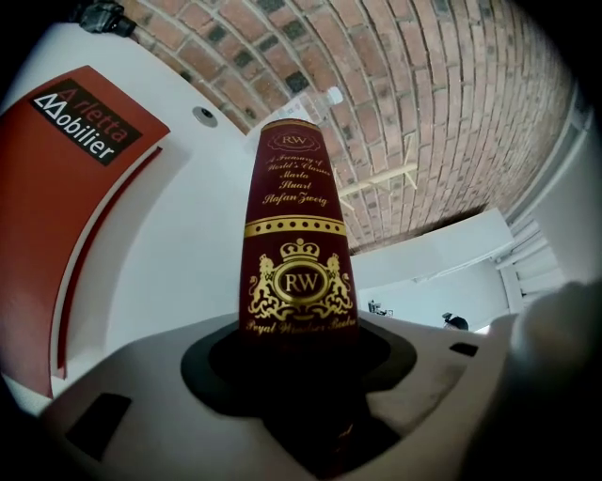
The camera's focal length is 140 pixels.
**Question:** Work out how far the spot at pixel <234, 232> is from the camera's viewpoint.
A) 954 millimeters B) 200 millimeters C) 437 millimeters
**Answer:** B) 200 millimeters

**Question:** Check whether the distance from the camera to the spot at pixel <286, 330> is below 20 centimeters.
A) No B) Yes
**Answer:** B) Yes

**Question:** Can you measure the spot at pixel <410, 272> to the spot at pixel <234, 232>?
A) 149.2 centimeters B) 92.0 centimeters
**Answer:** B) 92.0 centimeters

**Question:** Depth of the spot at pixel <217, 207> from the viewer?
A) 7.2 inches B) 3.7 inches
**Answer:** A) 7.2 inches

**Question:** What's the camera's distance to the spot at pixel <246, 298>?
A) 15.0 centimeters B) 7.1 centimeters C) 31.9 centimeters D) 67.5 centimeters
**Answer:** B) 7.1 centimeters

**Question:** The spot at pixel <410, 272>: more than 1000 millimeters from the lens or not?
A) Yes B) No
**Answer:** B) No

